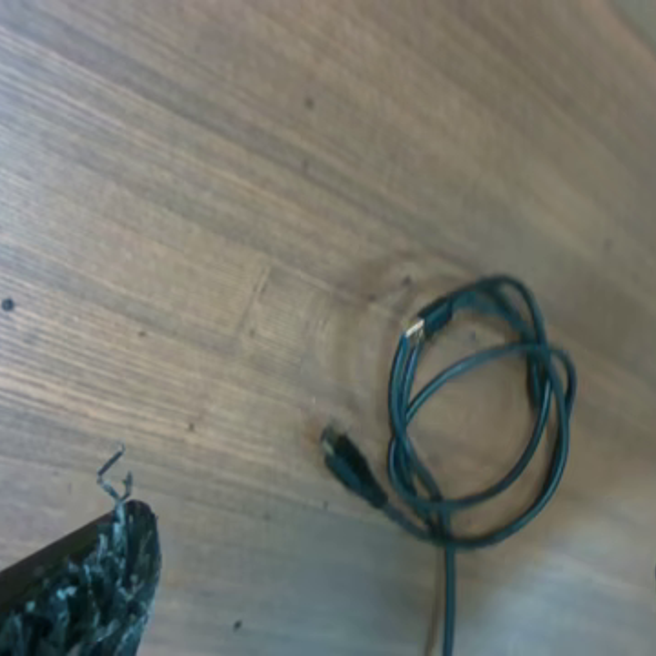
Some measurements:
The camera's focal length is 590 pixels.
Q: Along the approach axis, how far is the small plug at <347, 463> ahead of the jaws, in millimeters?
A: 176 mm
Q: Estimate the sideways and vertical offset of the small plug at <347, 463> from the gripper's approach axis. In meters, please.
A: left 0.037 m, down 0.127 m
